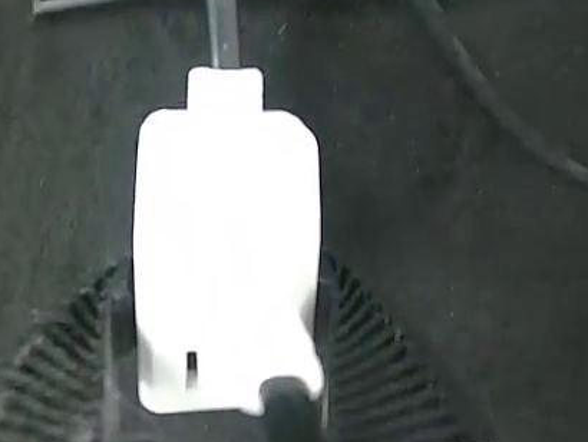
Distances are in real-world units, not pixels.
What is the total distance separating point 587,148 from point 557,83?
0.64 inches

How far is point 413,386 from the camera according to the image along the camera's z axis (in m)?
0.10

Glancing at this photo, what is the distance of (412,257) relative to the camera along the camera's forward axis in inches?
5.98

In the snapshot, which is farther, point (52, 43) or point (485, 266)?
point (485, 266)

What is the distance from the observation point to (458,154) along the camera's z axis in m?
0.15

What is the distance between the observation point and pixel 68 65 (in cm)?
13.3

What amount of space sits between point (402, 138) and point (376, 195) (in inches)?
0.55

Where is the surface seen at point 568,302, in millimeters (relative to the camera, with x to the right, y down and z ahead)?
(64, 19, 157)

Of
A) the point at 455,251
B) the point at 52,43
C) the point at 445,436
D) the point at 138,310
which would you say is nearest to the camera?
the point at 445,436

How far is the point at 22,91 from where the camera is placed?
0.13 meters

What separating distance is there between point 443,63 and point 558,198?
41mm

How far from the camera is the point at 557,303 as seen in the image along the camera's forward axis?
15.7cm

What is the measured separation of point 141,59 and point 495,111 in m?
0.08

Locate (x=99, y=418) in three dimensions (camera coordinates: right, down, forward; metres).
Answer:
(-0.026, 0.027, 0.089)

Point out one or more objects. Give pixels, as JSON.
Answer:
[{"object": "white outlet socket", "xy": [227, 197]}]

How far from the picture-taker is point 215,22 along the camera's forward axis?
11.2cm

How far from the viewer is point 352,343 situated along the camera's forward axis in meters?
0.10

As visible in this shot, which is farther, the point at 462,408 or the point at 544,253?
the point at 544,253
